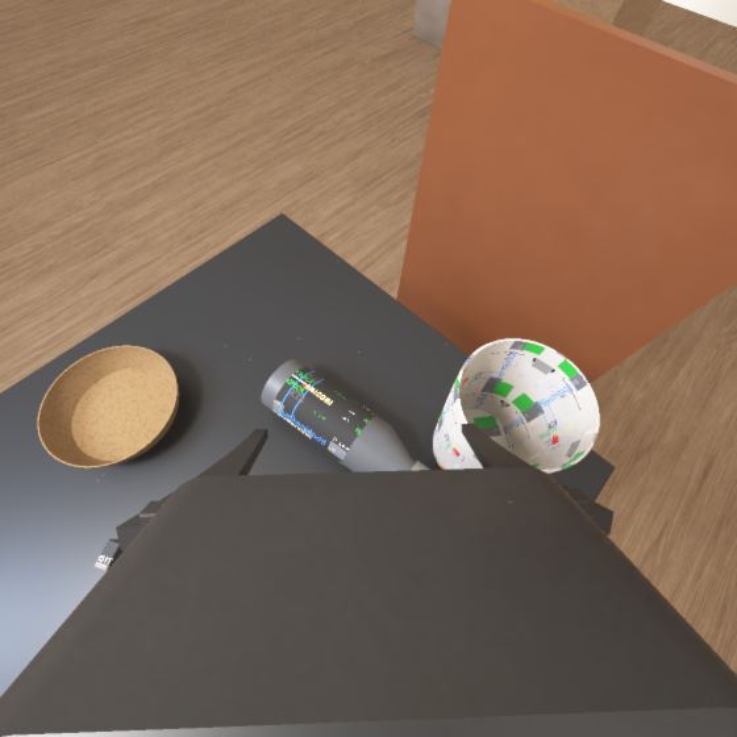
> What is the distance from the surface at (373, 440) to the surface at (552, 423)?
0.149 meters
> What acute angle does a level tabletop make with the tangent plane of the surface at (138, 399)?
0 deg
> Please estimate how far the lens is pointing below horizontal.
63 deg
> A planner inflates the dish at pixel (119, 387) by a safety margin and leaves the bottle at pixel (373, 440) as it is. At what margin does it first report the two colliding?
0.080 meters
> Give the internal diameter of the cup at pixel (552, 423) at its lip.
0.095 meters
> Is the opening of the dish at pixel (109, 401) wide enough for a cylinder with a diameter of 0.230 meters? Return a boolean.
false
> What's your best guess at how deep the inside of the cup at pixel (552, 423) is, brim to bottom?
0.123 meters
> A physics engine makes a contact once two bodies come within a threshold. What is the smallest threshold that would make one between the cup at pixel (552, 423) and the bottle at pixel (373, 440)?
0.016 meters
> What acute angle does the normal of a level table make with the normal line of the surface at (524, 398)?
86 deg
